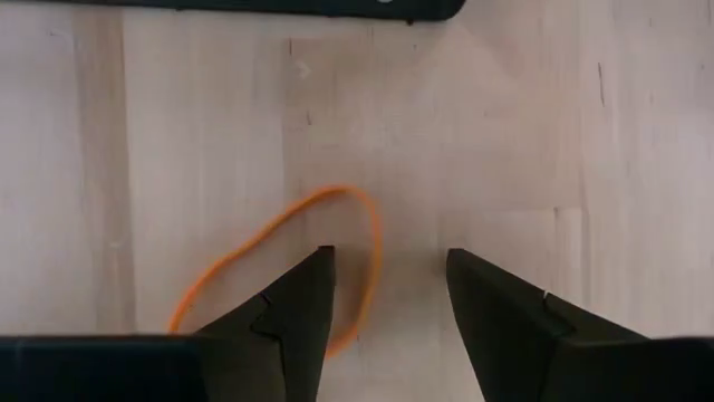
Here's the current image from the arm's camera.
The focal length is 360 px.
distance camera to the surface at <349, 180> = 104 mm
distance the surface at <32, 262> to the surface at <40, 60> = 57 mm
measured distance the surface at <237, 160> to the surface at <539, 136> = 88 mm
distance camera to the surface at <237, 160> = 103 mm
camera range to the surface at <11, 220> = 101 mm
the surface at <349, 180> → the surface at <11, 220> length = 96 mm
